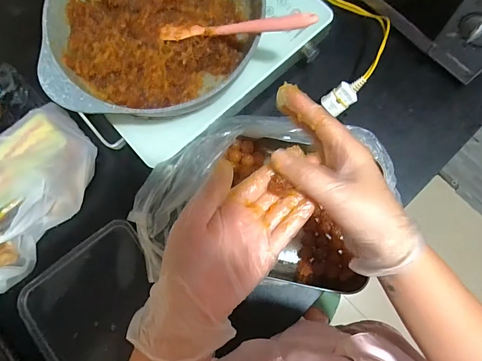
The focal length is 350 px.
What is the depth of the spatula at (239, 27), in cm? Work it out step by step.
Edge pixels: (159, 34), (318, 19)
Physical size ≈ 20.0 cm
Size in the image = √((318 - 159)² + (34 - 19)²) = 160 px
Distance from the camera = focal length · physical size / size in the image = 350 · 20.0 / 160 = 43.8 cm
